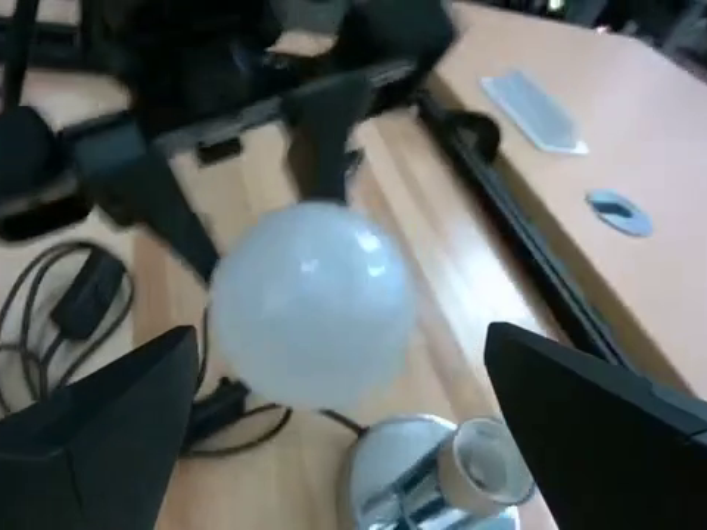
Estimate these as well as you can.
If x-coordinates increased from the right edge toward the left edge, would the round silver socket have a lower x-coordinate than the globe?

yes

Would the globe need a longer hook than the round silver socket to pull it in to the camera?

no

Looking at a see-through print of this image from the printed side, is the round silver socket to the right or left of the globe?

right

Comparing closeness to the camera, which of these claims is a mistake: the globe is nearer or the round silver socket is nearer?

the round silver socket is nearer

